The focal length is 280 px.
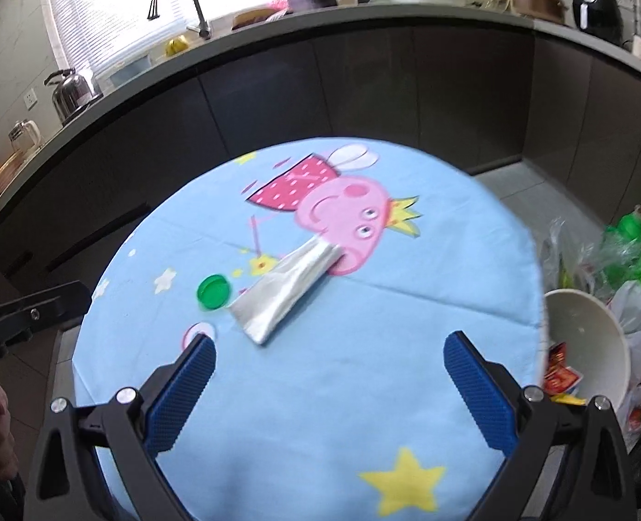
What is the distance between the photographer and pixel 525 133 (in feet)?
3.476

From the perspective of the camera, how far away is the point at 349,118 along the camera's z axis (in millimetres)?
845

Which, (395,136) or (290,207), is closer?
(290,207)

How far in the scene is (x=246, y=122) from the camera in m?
0.763

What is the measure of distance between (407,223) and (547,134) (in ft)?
4.246

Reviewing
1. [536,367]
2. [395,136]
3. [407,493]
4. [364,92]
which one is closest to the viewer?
[407,493]

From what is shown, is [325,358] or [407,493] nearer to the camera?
[407,493]

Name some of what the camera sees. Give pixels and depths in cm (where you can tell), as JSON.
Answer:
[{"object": "cluttered counter", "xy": [376, 31], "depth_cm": 64.3}, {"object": "green bottle cap", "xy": [213, 292], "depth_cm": 27.5}, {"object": "white bin", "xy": [584, 331]}, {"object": "flat silver wrapper", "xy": [287, 290], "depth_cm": 24.2}]

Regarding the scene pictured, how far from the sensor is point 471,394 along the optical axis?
3.22 inches

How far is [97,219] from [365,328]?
1.053m

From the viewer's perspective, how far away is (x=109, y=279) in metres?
0.337

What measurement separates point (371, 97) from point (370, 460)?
94.2 centimetres

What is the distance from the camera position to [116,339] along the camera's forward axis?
262 mm

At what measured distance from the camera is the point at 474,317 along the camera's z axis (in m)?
0.198

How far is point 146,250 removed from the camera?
1.179 ft

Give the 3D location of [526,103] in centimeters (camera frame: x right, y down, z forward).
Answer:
(98.0, -74.8, 93.1)

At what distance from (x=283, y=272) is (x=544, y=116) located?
1.420 metres

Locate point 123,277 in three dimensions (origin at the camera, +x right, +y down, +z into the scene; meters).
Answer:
(-0.280, 0.026, 0.332)
